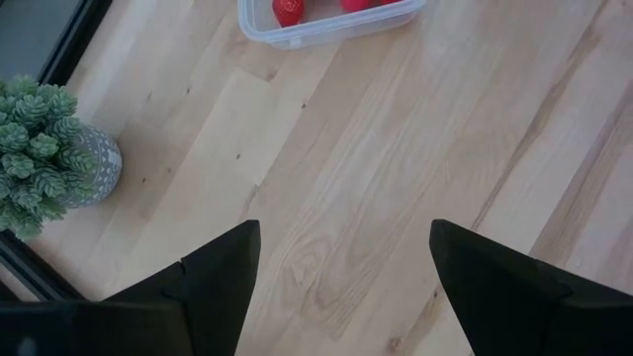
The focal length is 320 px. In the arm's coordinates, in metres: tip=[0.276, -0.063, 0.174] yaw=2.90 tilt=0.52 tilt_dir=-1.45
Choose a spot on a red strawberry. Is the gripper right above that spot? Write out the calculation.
Red strawberry: at (284, 16)
Spot straight below the gripper: (372, 228)
Error right in the image ≈ -0.079 m
Error up in the image ≈ 0.207 m
Image right, in the arm's axes = (cos(yaw), sin(yaw)) = (cos(2.90), sin(2.90)) = (-0.971, 0.239)
Image up, in the arm's axes = (-sin(yaw), cos(yaw)) = (-0.239, -0.971)
Move = error right · image right + error up · image up = -0.079 · (-0.971, 0.239) + 0.207 · (-0.239, -0.971) = (0.027, -0.220) m
New position = tip + move = (0.276, -0.063) + (0.027, -0.220) = (0.303, -0.283) m
Length of the move = √(0.027² + (-0.220)²) = 0.222 m
Lined up (within 0.02 m)? 0.222 ≥ 0.02, so no
